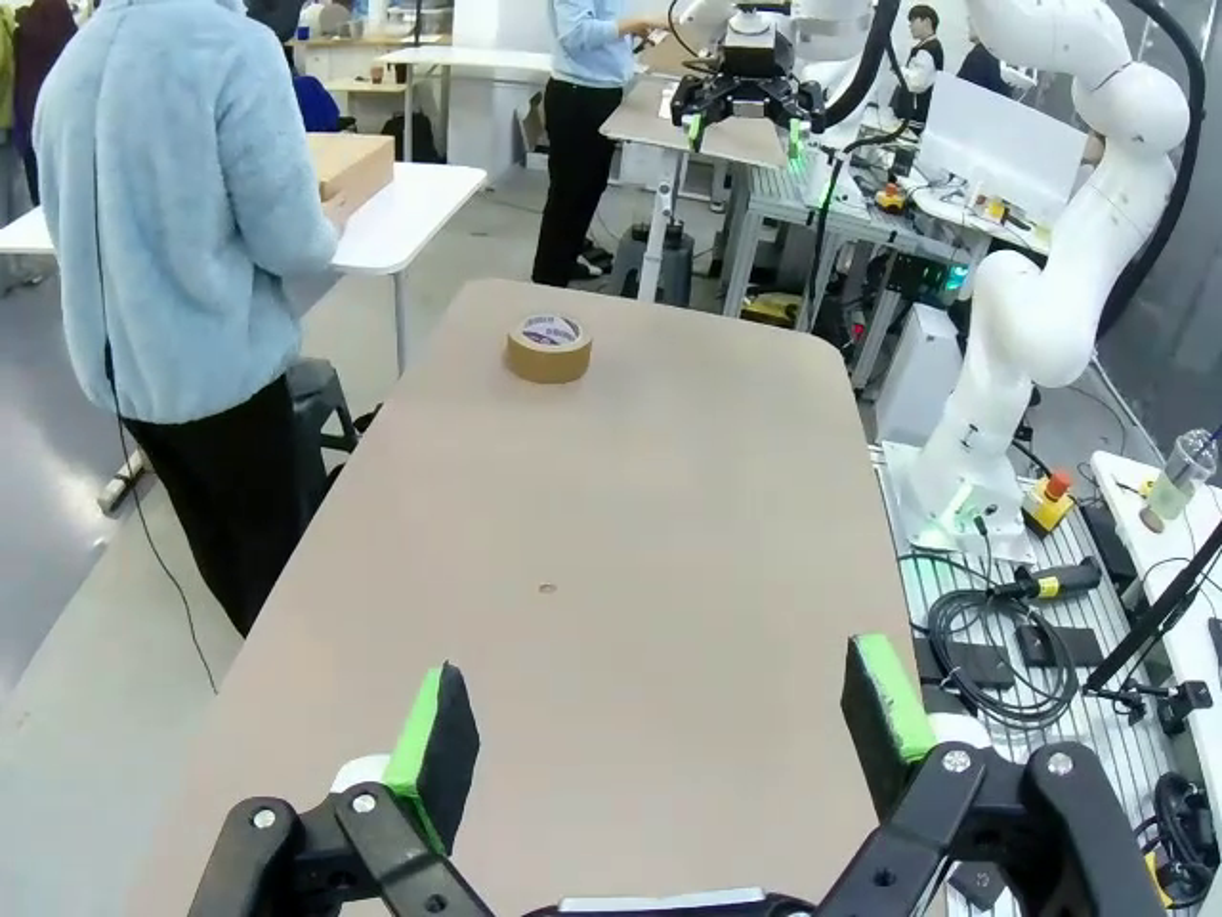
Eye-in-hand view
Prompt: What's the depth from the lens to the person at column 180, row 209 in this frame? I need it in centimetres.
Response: 63.6 centimetres

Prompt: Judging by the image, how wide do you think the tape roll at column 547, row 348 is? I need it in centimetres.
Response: 10.8 centimetres

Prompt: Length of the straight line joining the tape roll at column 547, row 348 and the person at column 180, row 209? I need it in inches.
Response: 18.7 inches

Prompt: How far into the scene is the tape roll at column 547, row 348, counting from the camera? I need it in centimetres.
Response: 83.6 centimetres

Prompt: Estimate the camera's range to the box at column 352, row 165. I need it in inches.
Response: 47.3 inches

